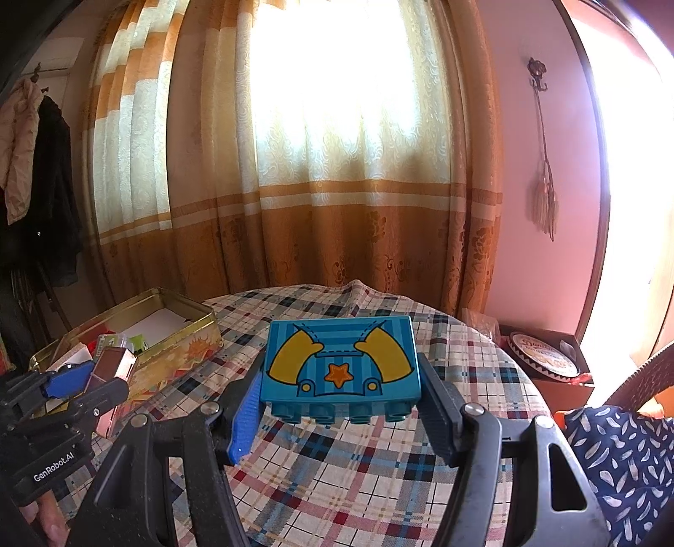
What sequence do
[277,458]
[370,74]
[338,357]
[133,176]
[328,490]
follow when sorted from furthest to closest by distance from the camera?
1. [133,176]
2. [370,74]
3. [277,458]
4. [328,490]
5. [338,357]

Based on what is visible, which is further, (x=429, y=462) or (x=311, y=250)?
(x=311, y=250)

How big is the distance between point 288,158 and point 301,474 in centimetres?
71.1

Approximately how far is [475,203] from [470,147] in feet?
0.435

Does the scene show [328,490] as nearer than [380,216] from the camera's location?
Yes

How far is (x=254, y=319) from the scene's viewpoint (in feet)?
1.236

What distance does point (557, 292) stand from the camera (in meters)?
0.635

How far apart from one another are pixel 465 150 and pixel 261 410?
604 millimetres

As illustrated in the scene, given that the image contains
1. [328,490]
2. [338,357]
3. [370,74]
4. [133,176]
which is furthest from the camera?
[133,176]

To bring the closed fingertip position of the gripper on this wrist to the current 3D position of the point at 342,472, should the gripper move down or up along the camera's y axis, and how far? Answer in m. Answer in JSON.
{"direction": "down", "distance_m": 0.097}

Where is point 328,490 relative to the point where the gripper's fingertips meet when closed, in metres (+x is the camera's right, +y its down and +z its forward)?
(-0.009, 0.104, 0.012)

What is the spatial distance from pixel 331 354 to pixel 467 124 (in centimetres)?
60.3

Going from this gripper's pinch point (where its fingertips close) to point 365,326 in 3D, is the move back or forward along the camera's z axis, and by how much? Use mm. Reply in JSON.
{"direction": "back", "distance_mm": 20}

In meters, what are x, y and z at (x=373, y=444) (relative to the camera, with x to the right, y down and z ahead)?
(0.026, 0.122, 0.178)

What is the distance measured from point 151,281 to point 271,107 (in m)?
0.878

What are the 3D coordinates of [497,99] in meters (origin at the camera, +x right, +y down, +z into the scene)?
(0.368, -0.447, 0.397)

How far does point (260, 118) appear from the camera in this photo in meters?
0.586

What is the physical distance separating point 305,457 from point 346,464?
0.032m

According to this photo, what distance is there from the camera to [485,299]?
0.623 metres

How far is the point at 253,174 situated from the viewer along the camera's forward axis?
64.8cm

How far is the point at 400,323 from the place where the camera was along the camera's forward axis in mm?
109

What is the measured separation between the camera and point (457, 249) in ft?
1.809

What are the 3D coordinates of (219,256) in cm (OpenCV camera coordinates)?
(-39.3, -11.0, 77.6)

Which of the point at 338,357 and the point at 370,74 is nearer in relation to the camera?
the point at 338,357

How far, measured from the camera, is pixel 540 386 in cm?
44.7

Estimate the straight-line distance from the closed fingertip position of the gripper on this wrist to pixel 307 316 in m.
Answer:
0.256

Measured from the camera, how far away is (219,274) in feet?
2.592
